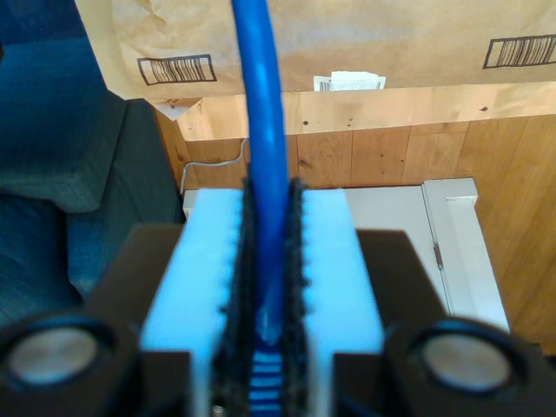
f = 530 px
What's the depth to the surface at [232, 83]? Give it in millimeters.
583 millimeters.
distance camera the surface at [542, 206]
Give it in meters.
2.185 meters.
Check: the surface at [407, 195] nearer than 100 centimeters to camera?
No.
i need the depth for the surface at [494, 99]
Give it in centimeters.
73.7 centimeters.
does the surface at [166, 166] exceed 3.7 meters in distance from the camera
No.
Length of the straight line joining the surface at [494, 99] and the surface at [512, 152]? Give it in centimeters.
134.0 centimeters.
